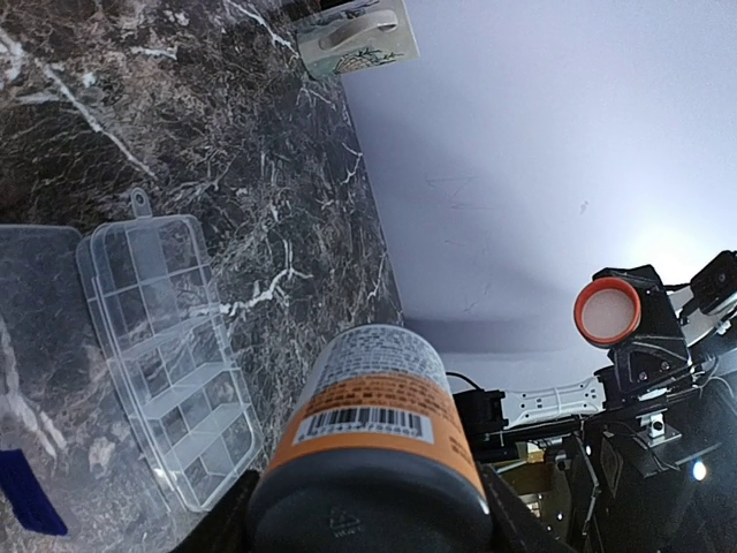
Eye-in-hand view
Input: Given the barcode located at (363,427) and the point at (109,20), return the one closer to the camera.
Output: The barcode located at (363,427)
Input: what is distance of the point at (150,388) to the camera
(Unit: millimetres) No need to be exact.
Output: 153 mm
Input: How far away does the point at (397,254) sit from the point where this was shot in millimetres? No need to be exact.
Output: 784 mm
Input: Measure the straight-line distance from the point at (230,394) to the barcode located at (363,427). (Unit: millimetres) No need to be exact.
Output: 159 mm
Input: Estimate the distance from the camera to the point at (210,403). (Unit: millimetres) No need to be exact.
Output: 190 mm
